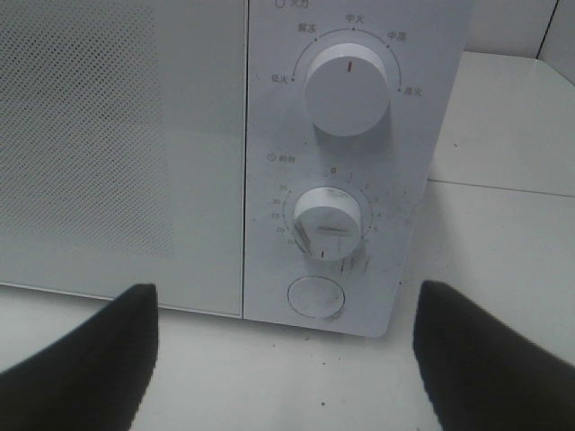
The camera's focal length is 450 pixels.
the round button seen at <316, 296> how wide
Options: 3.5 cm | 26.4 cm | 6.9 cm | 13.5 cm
3.5 cm
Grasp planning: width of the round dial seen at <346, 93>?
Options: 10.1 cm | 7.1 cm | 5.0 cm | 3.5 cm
3.5 cm
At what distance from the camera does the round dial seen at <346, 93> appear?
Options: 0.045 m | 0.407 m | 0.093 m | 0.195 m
0.195 m
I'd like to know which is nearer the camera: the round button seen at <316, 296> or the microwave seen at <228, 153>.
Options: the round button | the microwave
the microwave
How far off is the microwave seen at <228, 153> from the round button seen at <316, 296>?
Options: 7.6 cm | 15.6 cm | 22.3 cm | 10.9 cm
10.9 cm
